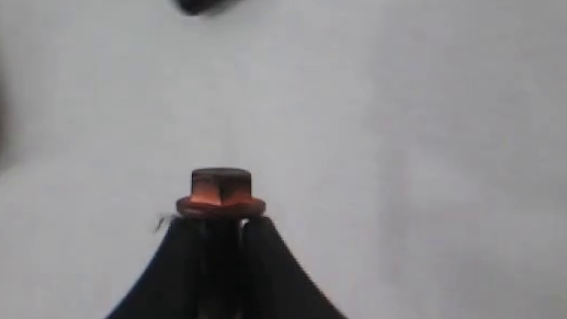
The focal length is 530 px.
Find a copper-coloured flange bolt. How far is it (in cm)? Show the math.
Pixel: (222, 190)
Opposite edges: (220, 168), (220, 217)
Size in the image = 217 - 168 = 49 px
Physical size ~ 1.0 cm
Depth = focal length * physical size / size in the image = 530 * 1.0 / 49 = 10.8 cm
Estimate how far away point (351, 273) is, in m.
0.17
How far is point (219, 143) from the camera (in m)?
0.20
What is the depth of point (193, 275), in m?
0.10
